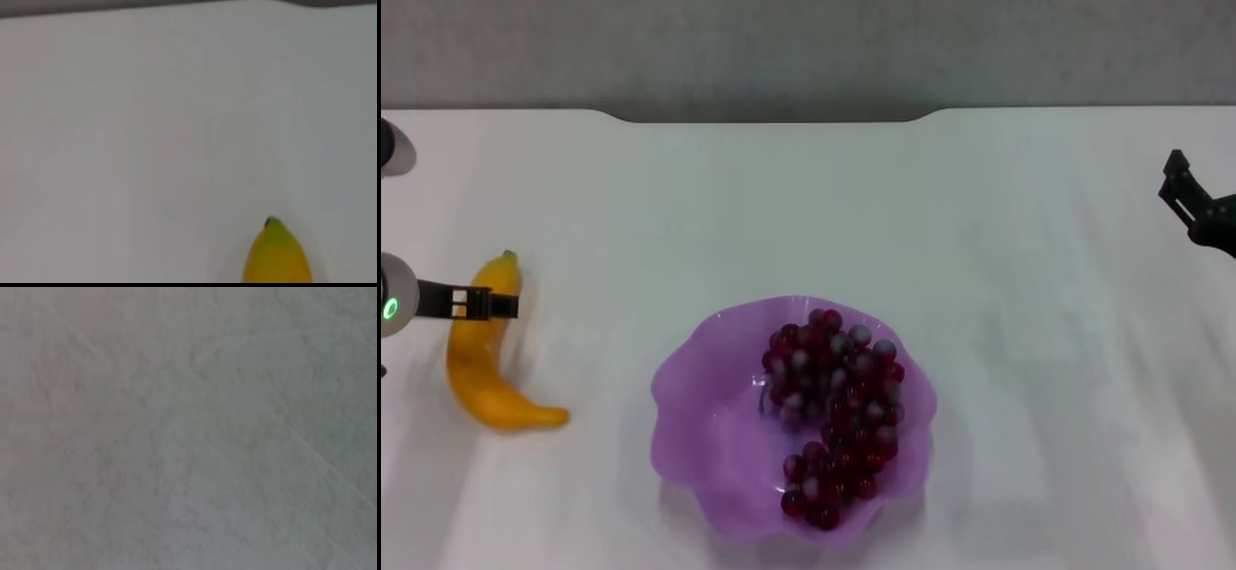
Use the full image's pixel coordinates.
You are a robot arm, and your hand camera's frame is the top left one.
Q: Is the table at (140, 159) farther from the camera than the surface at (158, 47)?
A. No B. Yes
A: A
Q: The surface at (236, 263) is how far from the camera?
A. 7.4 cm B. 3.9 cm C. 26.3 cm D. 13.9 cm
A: C
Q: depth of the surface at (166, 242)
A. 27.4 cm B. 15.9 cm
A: A
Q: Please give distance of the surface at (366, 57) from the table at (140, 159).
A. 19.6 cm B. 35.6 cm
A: A
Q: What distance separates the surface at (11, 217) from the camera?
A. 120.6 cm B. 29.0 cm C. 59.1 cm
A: B
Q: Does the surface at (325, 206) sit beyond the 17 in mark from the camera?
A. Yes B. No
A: B
